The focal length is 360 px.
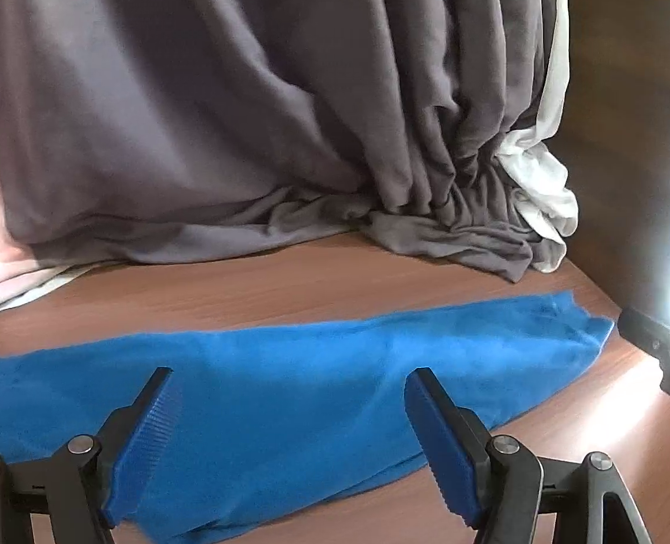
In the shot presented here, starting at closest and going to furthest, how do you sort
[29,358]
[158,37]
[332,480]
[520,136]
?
[332,480] → [29,358] → [158,37] → [520,136]

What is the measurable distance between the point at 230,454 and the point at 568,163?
541 millimetres

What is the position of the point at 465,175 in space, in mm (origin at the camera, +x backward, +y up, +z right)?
(-458, 130, 179)

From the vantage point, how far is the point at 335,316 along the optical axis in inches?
14.96

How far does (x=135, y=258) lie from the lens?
445 millimetres

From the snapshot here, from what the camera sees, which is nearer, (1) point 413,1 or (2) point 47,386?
(2) point 47,386

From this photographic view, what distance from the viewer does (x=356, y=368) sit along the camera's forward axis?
12.22 inches

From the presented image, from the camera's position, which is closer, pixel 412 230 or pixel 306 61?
pixel 306 61

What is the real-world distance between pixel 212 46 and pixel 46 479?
1.276 feet

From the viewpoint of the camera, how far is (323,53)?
0.327 metres

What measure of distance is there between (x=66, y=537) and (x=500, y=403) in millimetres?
314

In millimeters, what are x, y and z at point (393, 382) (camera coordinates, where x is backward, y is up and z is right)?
(-297, -93, 51)

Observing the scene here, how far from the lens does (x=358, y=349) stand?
12.90 inches

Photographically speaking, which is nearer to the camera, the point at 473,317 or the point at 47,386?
the point at 47,386

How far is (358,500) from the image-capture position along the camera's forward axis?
0.220 m

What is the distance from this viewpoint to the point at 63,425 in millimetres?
217

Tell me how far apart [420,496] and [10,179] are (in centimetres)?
57.1

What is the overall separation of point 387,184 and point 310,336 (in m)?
0.219

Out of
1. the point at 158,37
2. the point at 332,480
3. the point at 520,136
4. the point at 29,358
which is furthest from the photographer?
the point at 520,136

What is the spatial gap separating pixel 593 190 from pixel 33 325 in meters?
0.771

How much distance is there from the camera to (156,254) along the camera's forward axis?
45.2cm

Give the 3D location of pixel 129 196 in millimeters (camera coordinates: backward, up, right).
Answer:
(-383, 94, -248)

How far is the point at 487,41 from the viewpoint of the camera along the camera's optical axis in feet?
0.945
